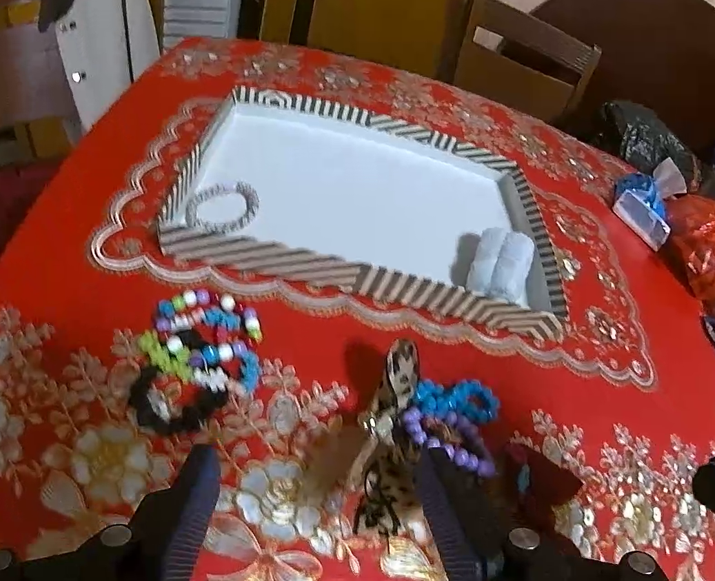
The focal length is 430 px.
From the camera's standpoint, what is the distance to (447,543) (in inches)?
3.16

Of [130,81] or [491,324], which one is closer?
[491,324]

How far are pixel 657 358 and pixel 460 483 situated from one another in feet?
1.492

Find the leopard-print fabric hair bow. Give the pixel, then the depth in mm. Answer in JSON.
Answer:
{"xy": [387, 435], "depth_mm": 234}

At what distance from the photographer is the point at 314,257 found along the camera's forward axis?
28.9cm

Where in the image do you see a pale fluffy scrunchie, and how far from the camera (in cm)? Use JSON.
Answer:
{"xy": [498, 260], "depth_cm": 34.1}

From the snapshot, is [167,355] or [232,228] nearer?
[167,355]

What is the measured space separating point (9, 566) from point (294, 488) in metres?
0.190

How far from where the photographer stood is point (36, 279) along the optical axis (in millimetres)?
254

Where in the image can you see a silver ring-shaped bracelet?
(223, 208)

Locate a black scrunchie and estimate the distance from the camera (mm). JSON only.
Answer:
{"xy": [174, 404], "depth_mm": 232}

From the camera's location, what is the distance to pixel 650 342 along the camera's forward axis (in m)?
0.416

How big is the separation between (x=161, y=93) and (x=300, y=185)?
24.4 cm

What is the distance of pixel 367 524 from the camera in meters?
0.178

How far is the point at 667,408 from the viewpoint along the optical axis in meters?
0.363

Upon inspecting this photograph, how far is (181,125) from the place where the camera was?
15.97 inches

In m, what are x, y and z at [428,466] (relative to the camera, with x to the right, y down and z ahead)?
(0.019, 0.044, 0.101)

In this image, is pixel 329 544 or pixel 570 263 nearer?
pixel 329 544

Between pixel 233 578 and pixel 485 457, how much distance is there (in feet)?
0.572

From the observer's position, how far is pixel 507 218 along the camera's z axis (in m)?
0.448

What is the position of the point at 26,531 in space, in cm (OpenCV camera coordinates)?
(-18.6, 13.0, 15.6)
